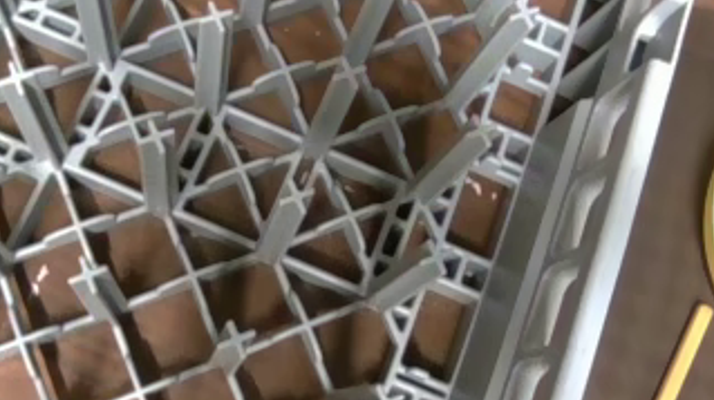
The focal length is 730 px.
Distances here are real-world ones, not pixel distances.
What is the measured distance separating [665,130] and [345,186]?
0.567ft

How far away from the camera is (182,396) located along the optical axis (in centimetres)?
30.9

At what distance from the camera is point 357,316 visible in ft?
1.091

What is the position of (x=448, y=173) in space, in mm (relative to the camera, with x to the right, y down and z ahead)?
(40, -12, 337)

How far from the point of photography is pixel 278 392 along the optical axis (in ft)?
1.046

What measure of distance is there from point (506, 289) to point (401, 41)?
0.134m

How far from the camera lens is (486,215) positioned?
1.192 ft

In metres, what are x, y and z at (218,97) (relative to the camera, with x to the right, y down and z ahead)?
(-0.063, -0.046, 0.323)

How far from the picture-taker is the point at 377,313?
0.334 metres

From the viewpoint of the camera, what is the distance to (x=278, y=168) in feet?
1.119

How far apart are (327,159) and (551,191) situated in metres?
0.100

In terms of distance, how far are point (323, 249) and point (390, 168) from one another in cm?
5.3

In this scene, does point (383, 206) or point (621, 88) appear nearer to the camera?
point (621, 88)

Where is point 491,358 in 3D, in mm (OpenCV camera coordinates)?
(55, 67, 309)

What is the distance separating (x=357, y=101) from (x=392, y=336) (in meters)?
0.116

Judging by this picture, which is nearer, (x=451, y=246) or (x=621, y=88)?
(x=621, y=88)

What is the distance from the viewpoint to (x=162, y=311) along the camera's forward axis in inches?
12.47

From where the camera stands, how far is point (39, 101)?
0.264 m

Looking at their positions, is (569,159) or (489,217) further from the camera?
(489,217)

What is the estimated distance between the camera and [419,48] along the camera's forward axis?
14.98 inches

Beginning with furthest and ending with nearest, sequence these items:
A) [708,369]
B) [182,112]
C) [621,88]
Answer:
1. [708,369]
2. [182,112]
3. [621,88]

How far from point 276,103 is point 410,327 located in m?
0.124

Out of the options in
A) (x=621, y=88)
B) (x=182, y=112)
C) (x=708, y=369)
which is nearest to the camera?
(x=621, y=88)
